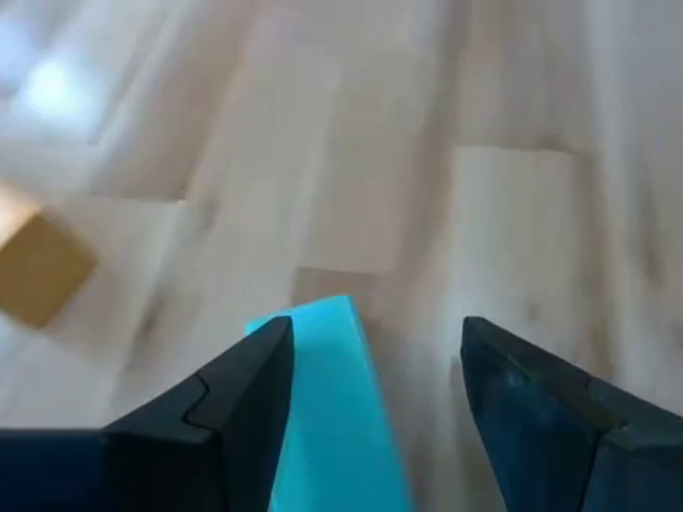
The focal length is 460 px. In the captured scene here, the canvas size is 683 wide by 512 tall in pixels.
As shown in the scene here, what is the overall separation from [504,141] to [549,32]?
56mm

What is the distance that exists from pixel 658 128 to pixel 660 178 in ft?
0.064

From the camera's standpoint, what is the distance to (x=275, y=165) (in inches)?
6.19

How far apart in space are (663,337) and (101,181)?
0.180 m

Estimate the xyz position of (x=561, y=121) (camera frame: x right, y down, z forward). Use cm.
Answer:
(7.2, -4.4, 15.1)

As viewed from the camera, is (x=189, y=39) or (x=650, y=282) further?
(x=189, y=39)

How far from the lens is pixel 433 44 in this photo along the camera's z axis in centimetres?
17.5

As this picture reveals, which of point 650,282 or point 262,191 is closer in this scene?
point 650,282

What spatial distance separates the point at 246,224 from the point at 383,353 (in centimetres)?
6.0

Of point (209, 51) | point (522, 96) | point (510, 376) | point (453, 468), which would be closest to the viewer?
point (510, 376)

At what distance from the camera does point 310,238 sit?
0.142 m

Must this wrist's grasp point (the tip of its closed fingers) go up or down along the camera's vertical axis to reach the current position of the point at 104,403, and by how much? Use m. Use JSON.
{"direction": "down", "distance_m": 0.021}

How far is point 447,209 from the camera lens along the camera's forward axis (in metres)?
0.141

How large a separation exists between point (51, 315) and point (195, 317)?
0.047 meters

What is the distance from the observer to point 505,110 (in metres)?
0.156

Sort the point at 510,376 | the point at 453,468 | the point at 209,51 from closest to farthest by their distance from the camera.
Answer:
the point at 510,376 → the point at 453,468 → the point at 209,51

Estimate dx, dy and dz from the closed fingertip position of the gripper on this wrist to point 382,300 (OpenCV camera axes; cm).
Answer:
(0.2, -0.7, 2.0)

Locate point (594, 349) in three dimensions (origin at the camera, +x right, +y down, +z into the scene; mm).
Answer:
(64, 24, 117)

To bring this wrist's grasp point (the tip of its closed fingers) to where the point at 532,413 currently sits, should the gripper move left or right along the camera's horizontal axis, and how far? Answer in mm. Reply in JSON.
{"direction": "right", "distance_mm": 22}

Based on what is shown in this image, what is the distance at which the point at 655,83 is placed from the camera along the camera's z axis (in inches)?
6.04

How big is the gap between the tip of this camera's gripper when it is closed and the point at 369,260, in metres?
0.033

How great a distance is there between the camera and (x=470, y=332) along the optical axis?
0.101 metres

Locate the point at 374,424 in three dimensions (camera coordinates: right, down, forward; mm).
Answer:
(7, 37, 102)

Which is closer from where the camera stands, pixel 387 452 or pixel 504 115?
pixel 387 452

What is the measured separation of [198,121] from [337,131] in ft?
0.176

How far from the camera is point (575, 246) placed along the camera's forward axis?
0.130 m

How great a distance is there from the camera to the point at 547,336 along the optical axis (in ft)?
0.392
